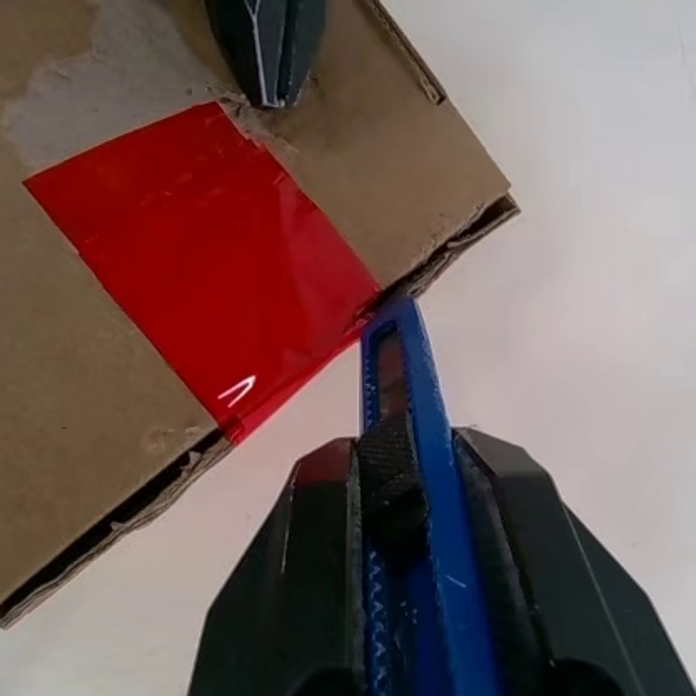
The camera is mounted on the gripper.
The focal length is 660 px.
**Is the breadth of the bright red tape strip at (239, 279) smaller than 10cm? Return JSON.**
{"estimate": true}

**Q: distance between the box at (105, 259) and the bright red tape strip at (239, 279) in centimeters? Return JSON.**
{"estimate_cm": 2.3}

**Estimate depth: the box at (105, 259). [centimeters] Return JSON.**
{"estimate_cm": 11.1}

